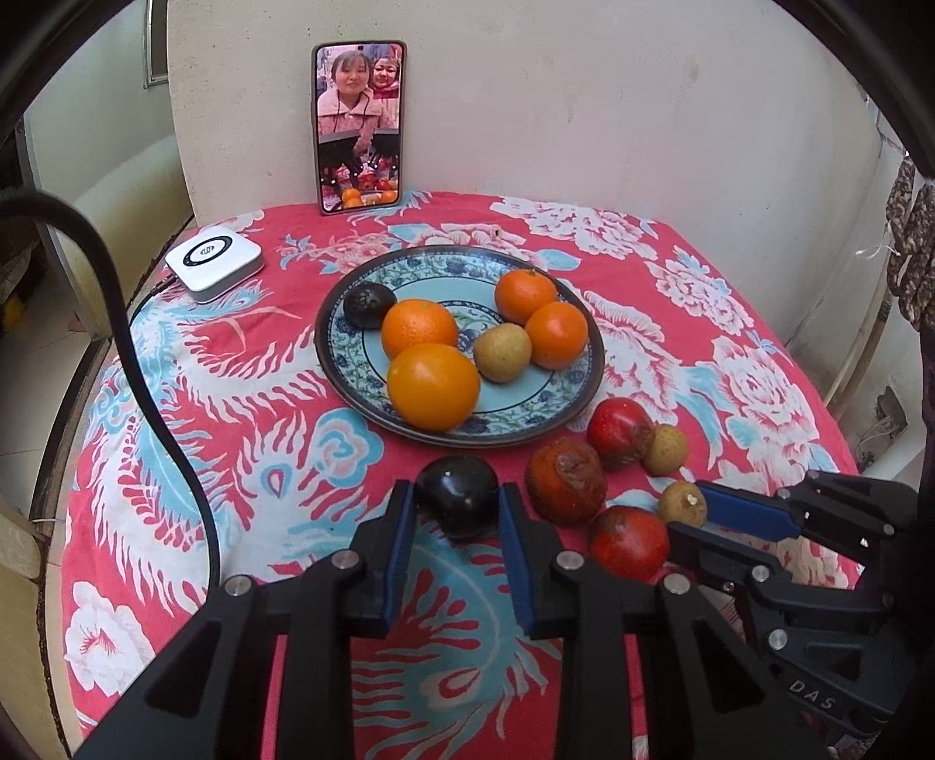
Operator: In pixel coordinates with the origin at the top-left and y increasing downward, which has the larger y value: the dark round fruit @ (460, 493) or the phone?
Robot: The dark round fruit
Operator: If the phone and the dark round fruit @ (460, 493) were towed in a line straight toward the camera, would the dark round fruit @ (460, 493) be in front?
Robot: Yes
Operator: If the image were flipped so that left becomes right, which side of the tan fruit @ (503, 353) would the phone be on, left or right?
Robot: Right
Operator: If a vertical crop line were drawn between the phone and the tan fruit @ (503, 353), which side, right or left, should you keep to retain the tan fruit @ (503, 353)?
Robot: Right
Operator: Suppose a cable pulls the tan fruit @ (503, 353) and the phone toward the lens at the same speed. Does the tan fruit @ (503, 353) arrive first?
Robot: Yes
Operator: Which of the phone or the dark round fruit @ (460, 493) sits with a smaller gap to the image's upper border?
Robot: The phone
